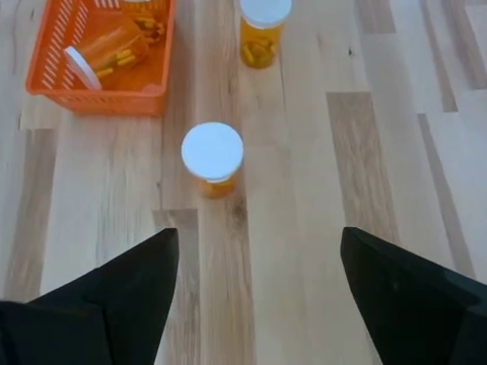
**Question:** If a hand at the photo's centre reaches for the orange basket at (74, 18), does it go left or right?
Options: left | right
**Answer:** left

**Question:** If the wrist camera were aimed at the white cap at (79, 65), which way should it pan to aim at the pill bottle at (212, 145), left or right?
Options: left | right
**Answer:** right

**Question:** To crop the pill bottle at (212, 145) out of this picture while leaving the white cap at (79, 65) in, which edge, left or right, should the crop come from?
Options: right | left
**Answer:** right

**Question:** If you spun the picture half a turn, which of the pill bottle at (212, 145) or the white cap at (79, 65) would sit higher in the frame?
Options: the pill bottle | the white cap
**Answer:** the pill bottle

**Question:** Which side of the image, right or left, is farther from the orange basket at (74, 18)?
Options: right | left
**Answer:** right

